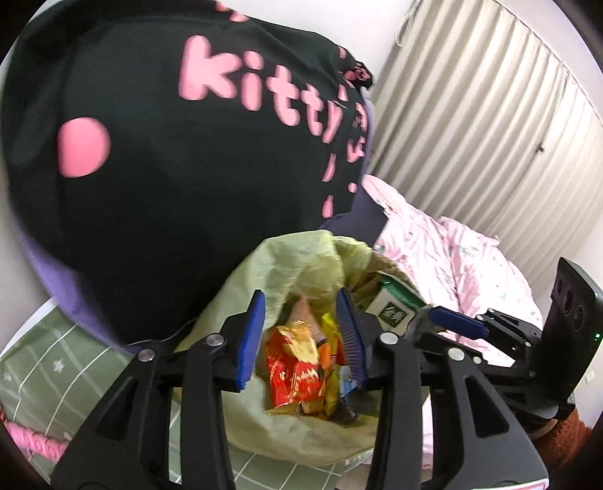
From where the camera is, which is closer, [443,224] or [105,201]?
[105,201]

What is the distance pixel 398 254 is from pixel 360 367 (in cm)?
92.5

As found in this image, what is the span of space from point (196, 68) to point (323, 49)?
1.196 feet

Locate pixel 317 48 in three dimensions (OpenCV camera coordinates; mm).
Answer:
(38, -381, 338)

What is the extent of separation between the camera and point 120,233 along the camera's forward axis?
120 mm

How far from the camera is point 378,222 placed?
3.050 feet

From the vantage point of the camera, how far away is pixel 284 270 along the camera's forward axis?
21.2 centimetres

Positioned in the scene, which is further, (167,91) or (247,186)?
(247,186)

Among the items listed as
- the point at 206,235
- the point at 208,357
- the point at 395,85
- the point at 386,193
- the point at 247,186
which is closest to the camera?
the point at 208,357

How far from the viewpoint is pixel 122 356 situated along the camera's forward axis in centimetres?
16.1

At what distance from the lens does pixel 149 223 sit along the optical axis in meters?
0.135

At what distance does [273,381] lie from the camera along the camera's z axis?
0.144 meters

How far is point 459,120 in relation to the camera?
4.210 ft

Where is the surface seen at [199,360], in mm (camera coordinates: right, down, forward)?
(-33, 40, 65)

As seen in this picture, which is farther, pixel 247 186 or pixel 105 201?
pixel 247 186

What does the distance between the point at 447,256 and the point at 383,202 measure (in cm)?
53.6

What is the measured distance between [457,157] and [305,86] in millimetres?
1821

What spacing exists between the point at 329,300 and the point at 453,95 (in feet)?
6.165

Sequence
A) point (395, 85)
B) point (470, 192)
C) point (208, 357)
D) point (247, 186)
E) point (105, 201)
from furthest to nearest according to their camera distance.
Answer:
point (470, 192)
point (395, 85)
point (247, 186)
point (105, 201)
point (208, 357)

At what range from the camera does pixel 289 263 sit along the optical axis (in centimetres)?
21.3

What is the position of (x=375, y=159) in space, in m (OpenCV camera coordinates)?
(0.646, -0.693, 1.786)

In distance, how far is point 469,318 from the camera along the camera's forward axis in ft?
0.501

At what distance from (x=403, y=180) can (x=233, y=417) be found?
2008 millimetres
